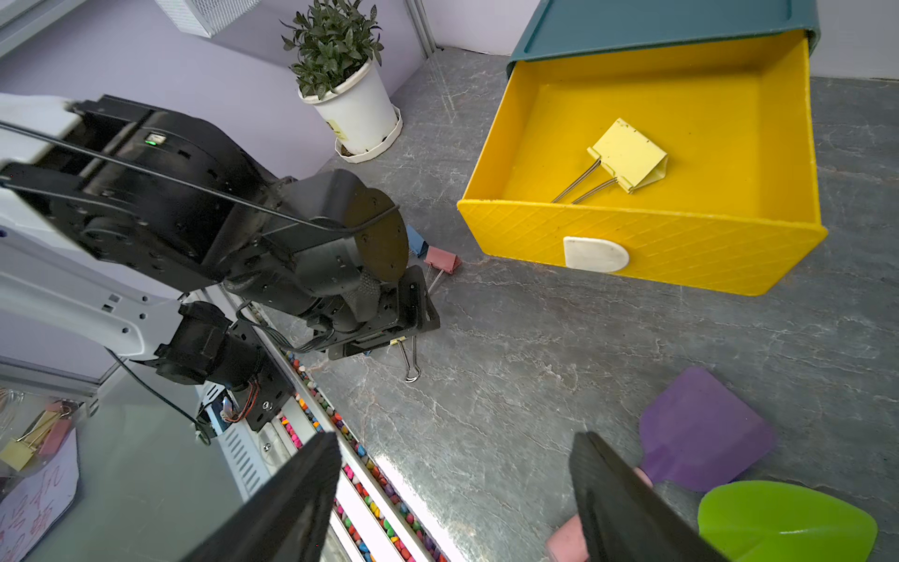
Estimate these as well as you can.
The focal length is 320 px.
Input: Along the approach direction, how far must the gripper still advance to reach the purple shovel at (703, 434)?
A) 7.5 centimetres B) 12.2 centimetres
Output: B
Input: Tell me if the purple shovel at (703, 434) is further right than the fingers.
A) No B) Yes
Output: B
Input: Which direction along each gripper axis, and how far, to get the fingertips on the green shovel at (763, 521)?
A) right 23.4 centimetres / down 17.5 centimetres / forward 7.4 centimetres B) right 23.4 centimetres / up 17.5 centimetres / forward 7.4 centimetres C) left 23.4 centimetres / down 17.5 centimetres / forward 7.4 centimetres D) left 23.4 centimetres / up 17.5 centimetres / forward 7.4 centimetres
Output: A
